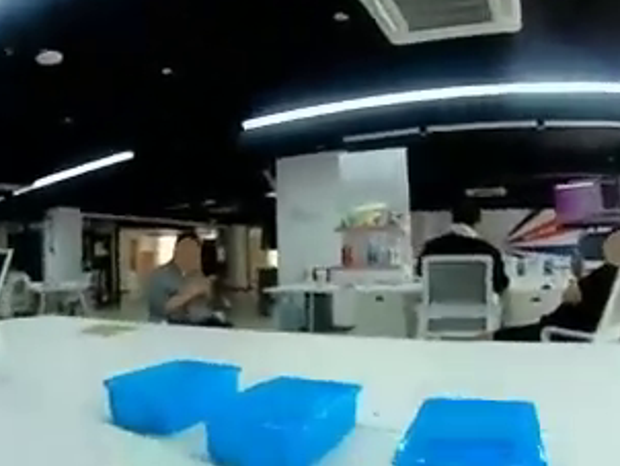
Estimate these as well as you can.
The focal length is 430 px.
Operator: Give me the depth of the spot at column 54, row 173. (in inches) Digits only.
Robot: 178.1
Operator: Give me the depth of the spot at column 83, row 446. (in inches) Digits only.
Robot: 15.9
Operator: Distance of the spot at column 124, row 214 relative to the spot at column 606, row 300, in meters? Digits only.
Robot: 4.737
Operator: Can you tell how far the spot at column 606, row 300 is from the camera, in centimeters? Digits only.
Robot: 169.5
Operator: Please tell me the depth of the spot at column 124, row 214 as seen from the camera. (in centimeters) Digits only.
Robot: 477.6
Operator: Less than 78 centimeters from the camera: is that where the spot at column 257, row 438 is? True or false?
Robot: true
